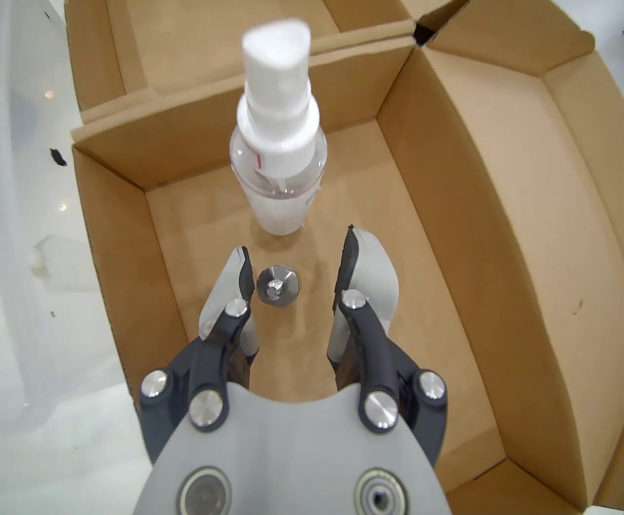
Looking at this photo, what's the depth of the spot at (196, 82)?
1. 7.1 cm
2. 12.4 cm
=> 2
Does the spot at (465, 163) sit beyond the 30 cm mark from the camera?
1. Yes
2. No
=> 2
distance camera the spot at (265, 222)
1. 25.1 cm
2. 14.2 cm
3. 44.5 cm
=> 2
